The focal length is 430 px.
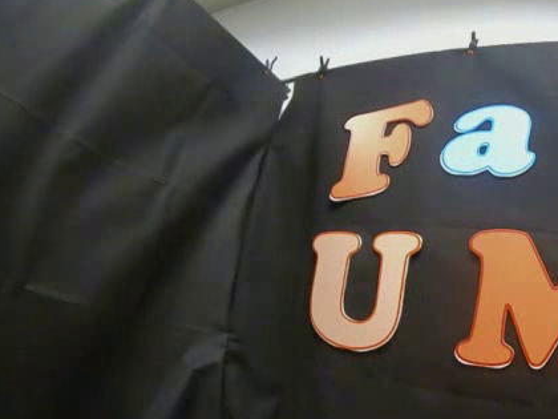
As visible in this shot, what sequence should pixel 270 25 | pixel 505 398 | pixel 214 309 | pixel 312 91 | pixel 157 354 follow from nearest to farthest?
pixel 505 398 < pixel 157 354 < pixel 214 309 < pixel 312 91 < pixel 270 25

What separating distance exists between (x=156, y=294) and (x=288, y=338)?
398 millimetres

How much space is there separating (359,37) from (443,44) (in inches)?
17.60

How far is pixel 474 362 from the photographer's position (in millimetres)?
731

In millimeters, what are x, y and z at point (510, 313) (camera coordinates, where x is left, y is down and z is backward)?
(-435, 229, -724)

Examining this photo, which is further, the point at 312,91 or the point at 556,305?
the point at 312,91

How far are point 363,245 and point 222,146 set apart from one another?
0.634 meters

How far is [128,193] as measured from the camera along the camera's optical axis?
1.169m

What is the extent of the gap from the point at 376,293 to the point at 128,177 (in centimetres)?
76.9

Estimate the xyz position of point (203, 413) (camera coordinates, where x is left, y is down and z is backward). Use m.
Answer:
(0.264, 0.595, -1.085)

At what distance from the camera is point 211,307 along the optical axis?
1219 millimetres

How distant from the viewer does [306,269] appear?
1.182 metres

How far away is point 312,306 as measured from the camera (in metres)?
1.101

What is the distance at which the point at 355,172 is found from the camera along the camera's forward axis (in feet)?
4.017

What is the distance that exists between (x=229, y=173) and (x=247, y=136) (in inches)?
6.90

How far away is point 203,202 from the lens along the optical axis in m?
1.330

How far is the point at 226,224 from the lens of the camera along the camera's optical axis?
134.6cm

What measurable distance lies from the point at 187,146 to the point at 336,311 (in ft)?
2.414

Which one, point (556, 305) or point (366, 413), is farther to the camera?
point (366, 413)

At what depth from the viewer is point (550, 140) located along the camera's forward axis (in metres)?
0.855

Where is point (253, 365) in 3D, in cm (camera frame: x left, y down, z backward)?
(10.1, 47.2, -115.7)

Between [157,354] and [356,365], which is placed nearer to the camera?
[356,365]

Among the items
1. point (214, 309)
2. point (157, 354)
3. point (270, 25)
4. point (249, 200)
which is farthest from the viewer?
point (270, 25)
